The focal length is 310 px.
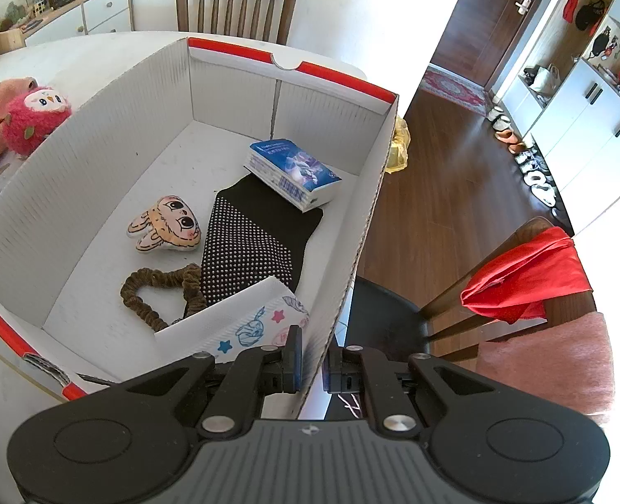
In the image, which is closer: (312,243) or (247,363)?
(247,363)

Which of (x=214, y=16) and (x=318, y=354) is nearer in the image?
(x=318, y=354)

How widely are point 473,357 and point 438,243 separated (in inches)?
34.30

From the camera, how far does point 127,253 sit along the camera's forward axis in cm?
22.0

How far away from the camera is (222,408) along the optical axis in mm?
58

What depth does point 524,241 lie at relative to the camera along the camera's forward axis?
0.353 m

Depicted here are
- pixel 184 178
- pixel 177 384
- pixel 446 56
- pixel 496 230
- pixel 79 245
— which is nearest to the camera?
pixel 177 384

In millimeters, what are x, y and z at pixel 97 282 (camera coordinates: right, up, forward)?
(-169, -23, 202)

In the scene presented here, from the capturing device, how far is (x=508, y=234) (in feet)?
4.505

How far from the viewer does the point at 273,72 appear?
232 mm

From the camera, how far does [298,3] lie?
0.855 metres

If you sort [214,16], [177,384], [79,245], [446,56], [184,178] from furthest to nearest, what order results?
[446,56]
[214,16]
[184,178]
[79,245]
[177,384]

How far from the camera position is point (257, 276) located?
22.1cm

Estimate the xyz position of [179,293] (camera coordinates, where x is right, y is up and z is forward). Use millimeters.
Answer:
(-98, -30, 214)

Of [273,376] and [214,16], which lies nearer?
[273,376]

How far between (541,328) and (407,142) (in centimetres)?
94.5

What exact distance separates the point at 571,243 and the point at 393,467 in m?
0.415

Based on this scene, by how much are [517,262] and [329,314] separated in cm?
35.3

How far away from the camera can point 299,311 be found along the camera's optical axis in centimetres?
19.5

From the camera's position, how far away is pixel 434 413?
62 mm

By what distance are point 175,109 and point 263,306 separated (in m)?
0.223

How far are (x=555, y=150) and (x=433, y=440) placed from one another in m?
2.262

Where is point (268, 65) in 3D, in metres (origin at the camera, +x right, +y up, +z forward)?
(-0.035, 0.159, 0.227)
